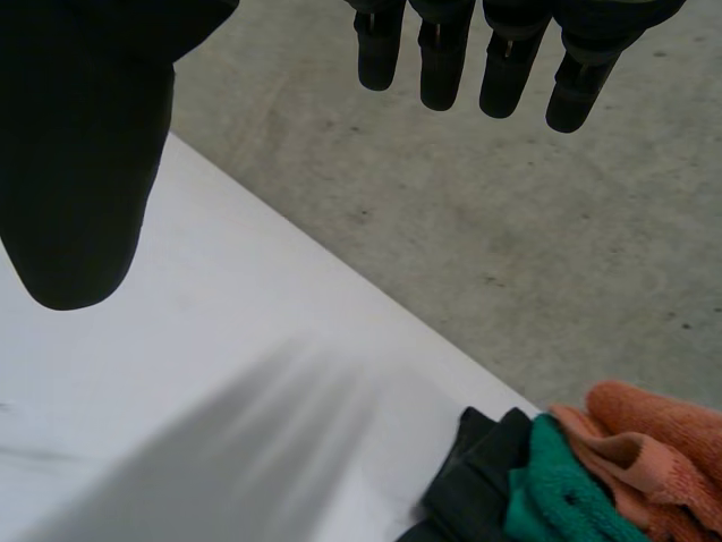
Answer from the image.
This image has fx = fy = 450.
closer one? the spot at pixel (552, 349) / the spot at pixel (311, 519)
Options: the spot at pixel (552, 349) | the spot at pixel (311, 519)
the spot at pixel (311, 519)
How far away does the spot at pixel (489, 217) sit from the point where this was shot?
Options: 1071 millimetres | 609 millimetres
609 millimetres
Quick sanity check: the spot at pixel (367, 247) more than 300 millimetres out from the camera?
Options: Yes | No
Yes
camera to the spot at pixel (690, 282) distance pls
Options: 565 millimetres | 374 millimetres
565 millimetres
Give the depth of the spot at pixel (662, 276) relative to the camera.
Options: 571 millimetres | 286 millimetres
571 millimetres
So how far away from us is the spot at pixel (429, 118) in this picture?
Options: 603 millimetres | 425 millimetres | 300 millimetres | 854 millimetres
603 millimetres
